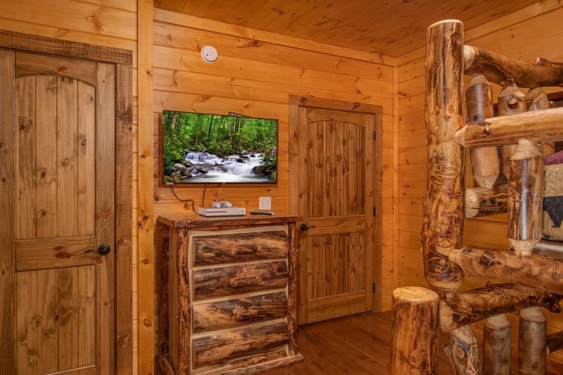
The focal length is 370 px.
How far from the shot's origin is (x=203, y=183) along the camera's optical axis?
287 centimetres

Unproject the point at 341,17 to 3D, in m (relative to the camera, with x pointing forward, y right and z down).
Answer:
(2.94, 0.47, -1.34)

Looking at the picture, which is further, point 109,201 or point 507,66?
point 109,201

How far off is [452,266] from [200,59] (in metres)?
2.47

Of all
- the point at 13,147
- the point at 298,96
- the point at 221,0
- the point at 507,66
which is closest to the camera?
the point at 507,66

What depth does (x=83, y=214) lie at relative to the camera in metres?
2.26

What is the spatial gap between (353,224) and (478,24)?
2.04m

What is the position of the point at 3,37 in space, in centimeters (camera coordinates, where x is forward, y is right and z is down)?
(204, -151, -82)

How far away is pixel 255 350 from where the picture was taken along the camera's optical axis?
254cm

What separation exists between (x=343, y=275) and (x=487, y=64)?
9.00 ft

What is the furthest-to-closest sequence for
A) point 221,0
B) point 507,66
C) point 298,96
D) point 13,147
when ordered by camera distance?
point 298,96 > point 221,0 > point 13,147 > point 507,66

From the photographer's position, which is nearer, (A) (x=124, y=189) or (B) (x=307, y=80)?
(A) (x=124, y=189)

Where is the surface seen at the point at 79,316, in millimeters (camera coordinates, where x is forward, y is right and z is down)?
(2256, -1219, 783)

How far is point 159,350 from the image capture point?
2.75 metres

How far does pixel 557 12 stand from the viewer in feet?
8.51

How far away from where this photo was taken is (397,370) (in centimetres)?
115

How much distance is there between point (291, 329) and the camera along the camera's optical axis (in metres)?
2.69

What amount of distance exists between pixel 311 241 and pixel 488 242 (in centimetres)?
147

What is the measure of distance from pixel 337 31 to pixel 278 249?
1.94 m

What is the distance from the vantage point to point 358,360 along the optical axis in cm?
274

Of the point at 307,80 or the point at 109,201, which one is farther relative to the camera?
the point at 307,80

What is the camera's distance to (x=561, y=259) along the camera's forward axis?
0.98 meters

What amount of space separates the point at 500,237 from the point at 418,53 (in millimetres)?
1885
